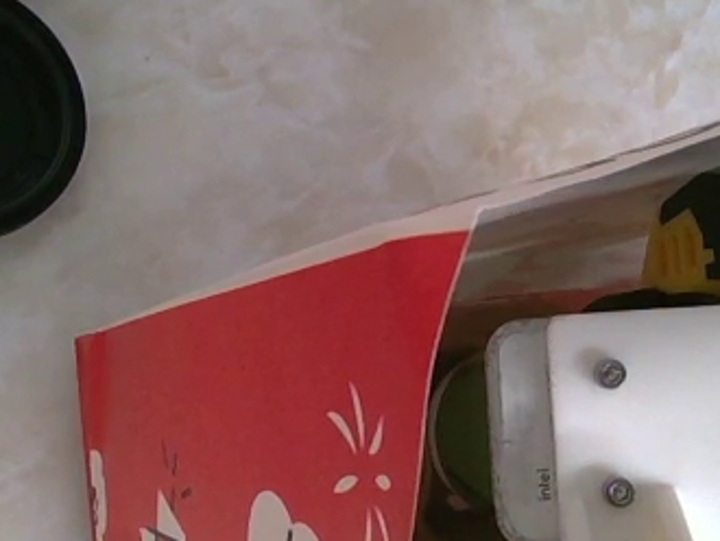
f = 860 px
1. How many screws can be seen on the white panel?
Two screws can be seen on it.
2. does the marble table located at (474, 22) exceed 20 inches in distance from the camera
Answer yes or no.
No
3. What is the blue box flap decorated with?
The flap is red, with pale shapes on it.
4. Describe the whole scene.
An open box with a red printed flap sits on a pale, marbled surface. Inside it are a white and silver device, something green and round, and a black and yellow item. Part of a round black object shows at the left edge of the view.
